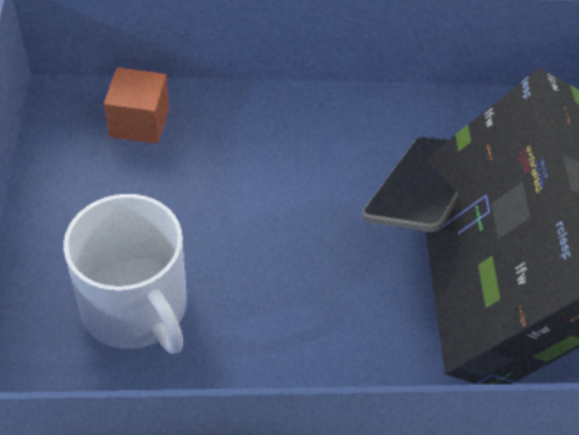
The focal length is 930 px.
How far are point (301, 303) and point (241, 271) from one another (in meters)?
0.060

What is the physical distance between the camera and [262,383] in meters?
0.748

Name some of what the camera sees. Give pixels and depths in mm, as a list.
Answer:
- box (529, 238): 692 mm
- block (137, 105): 850 mm
- mug (123, 258): 803 mm
- phone (414, 192): 790 mm

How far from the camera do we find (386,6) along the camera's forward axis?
0.863 m

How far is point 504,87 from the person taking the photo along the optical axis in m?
0.951

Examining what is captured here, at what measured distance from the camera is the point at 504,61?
0.925 metres

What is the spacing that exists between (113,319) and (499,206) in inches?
12.27

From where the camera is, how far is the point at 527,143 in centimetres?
72.6

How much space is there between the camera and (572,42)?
2.970 ft

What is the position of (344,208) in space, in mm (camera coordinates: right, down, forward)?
(51, -9, 851)

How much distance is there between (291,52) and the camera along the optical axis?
910 mm

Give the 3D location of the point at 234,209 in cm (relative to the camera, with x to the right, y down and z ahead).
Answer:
(-5.0, -0.7, 84.5)

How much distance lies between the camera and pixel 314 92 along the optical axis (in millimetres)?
933

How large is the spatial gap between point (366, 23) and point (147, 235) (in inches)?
11.58
